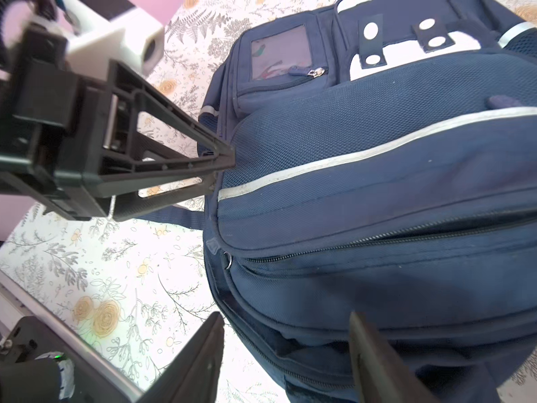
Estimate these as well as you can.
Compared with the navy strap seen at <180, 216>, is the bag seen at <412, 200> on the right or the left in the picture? Right
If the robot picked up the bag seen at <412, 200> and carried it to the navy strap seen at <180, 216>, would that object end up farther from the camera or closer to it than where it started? Farther
